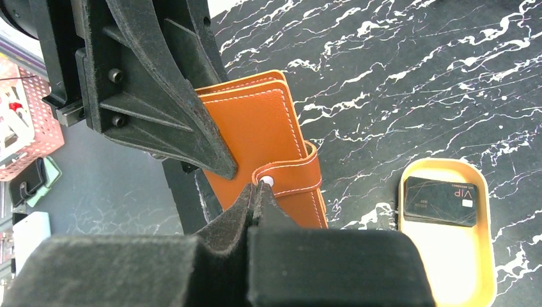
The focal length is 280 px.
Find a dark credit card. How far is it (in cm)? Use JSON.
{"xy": [441, 201], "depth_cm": 37.5}
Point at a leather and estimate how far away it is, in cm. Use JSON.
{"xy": [247, 102], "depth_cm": 13.5}
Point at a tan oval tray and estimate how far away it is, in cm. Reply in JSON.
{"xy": [454, 246], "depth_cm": 37.0}
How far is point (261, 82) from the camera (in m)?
0.13
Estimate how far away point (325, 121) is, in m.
0.49
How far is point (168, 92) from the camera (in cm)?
13.0
